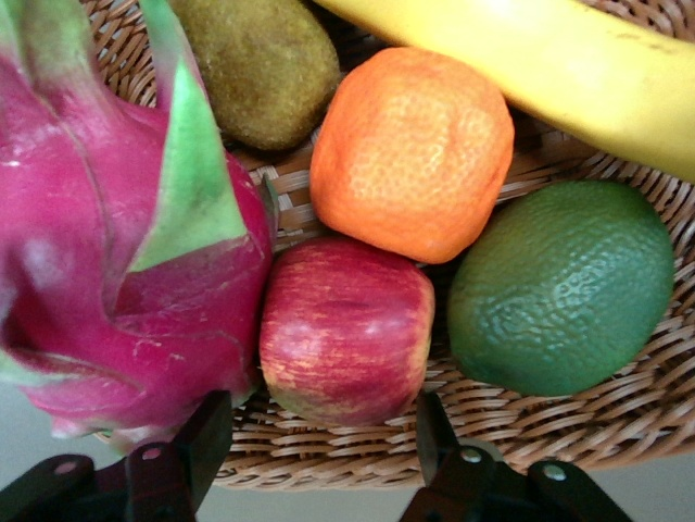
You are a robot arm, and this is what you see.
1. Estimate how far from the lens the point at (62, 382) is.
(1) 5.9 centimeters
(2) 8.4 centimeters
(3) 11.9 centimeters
3
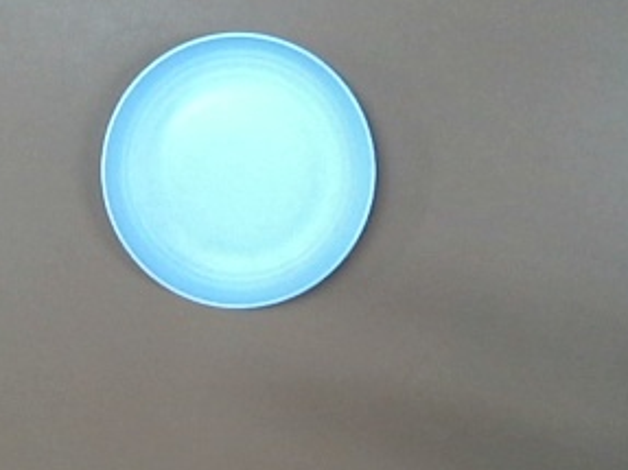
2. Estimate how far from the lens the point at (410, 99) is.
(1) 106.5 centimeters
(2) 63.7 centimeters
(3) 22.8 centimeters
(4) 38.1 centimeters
2
